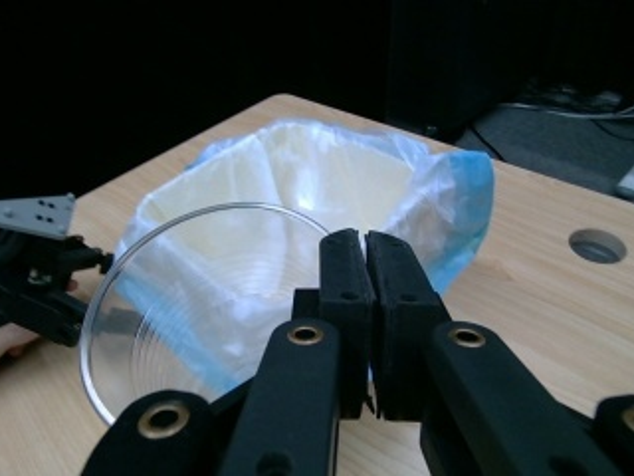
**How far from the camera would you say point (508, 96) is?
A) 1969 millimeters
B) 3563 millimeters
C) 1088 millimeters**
A

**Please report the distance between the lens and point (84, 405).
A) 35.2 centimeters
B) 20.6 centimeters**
A

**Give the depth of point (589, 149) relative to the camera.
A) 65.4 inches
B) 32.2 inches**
A

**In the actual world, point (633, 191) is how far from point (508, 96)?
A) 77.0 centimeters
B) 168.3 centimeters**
A

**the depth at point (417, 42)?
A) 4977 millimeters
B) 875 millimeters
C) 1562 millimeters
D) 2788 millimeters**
C

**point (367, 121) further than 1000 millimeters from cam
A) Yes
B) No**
B

